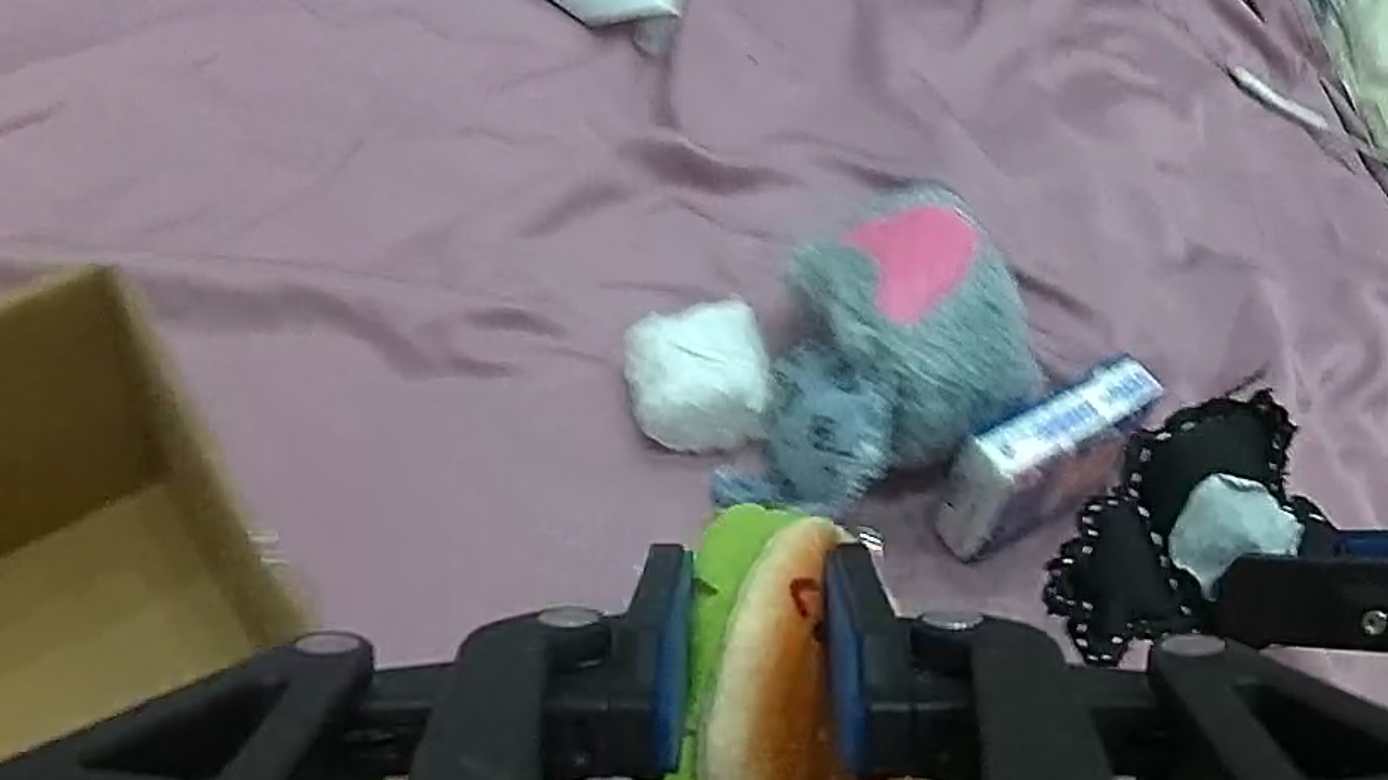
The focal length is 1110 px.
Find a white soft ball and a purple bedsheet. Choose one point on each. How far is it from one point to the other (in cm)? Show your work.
White soft ball: at (694, 371), depth ≈ 34.3 cm
Purple bedsheet: at (331, 149), depth ≈ 40.8 cm
Gap across the image ≈ 16.9 cm
Depth gap = 40.8 − 34.3 = 6.5 cm
Total distance = √(gap across the image² + depth gap²) = √(16.9² + 6.5²) = 18.1 cm
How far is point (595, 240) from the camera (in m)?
0.410
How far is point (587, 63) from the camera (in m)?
0.483
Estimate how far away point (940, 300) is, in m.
0.329
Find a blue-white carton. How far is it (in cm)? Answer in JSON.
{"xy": [1050, 453], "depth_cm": 32.2}
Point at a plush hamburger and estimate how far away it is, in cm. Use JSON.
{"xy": [776, 742], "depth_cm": 12.8}
